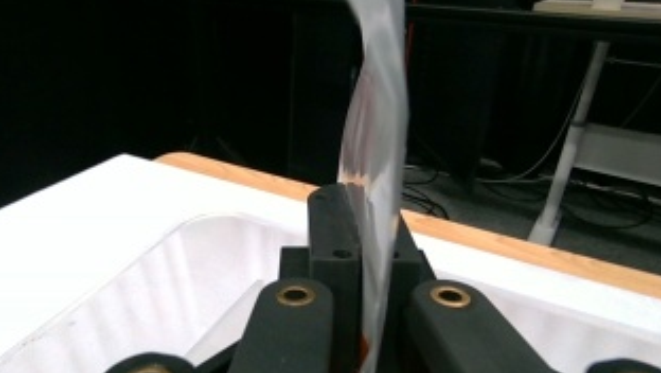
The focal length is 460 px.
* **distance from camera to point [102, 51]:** 1.14 m
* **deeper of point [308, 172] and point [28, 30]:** Point [308, 172]
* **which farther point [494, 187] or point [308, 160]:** Point [494, 187]
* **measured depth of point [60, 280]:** 0.32 m
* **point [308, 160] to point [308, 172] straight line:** 0.05 m
